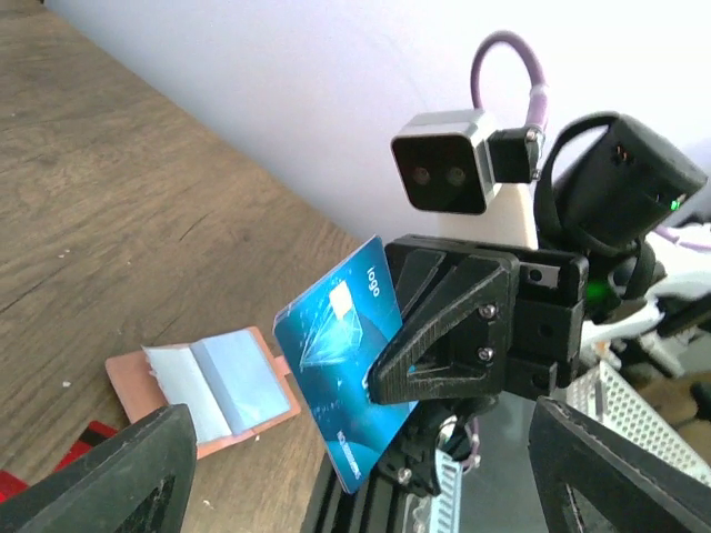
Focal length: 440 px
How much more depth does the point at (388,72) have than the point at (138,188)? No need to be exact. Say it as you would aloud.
Twelve centimetres
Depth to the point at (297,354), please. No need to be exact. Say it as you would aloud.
Thirteen centimetres
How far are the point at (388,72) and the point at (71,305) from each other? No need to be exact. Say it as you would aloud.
Fifty centimetres
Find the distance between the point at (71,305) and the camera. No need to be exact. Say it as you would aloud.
Thirty-seven centimetres
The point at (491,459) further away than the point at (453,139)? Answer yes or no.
Yes
